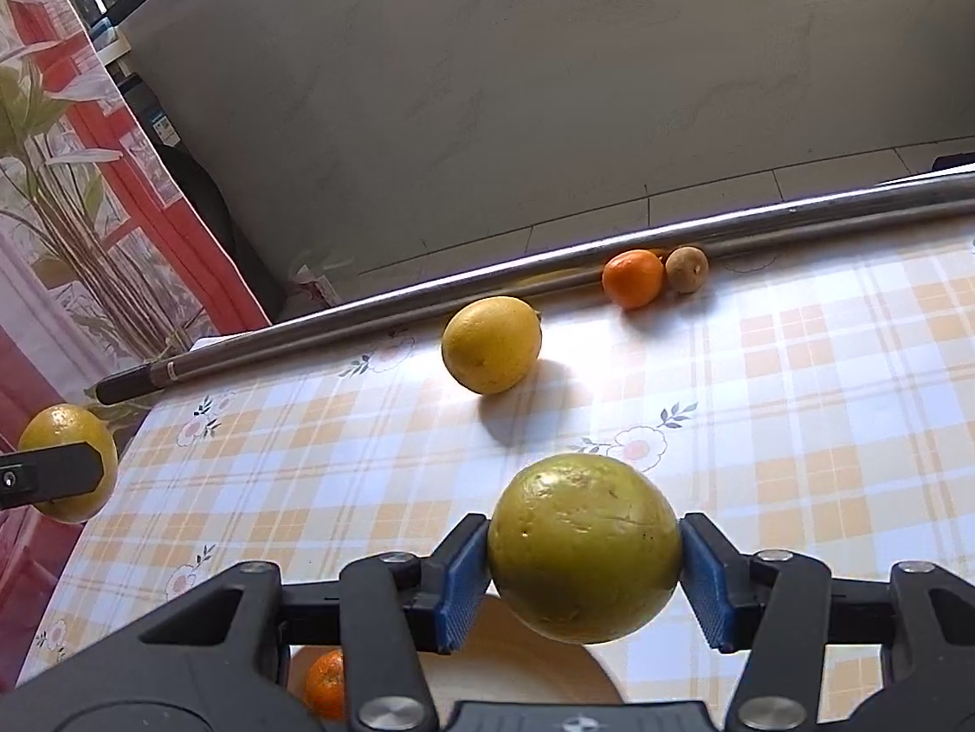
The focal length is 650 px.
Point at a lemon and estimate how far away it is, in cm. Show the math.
Location: (493, 345)
Endpoints: (455, 380), (529, 306)
Span in pixels = √((529 − 455)² + (380 − 306)²) = 105 px
Actual span ≈ 6.2 cm
Distance = focal length × actual span ÷ span in pixels = 650 × 6.2 ÷ 105 = 38.4 cm
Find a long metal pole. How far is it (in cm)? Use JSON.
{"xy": [673, 238], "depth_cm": 41.4}
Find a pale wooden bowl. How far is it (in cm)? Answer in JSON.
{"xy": [534, 672], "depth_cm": 24.7}
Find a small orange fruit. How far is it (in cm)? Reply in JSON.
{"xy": [326, 685], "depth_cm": 24.2}
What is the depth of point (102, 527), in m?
0.447
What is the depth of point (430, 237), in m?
1.624
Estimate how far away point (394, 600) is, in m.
0.082
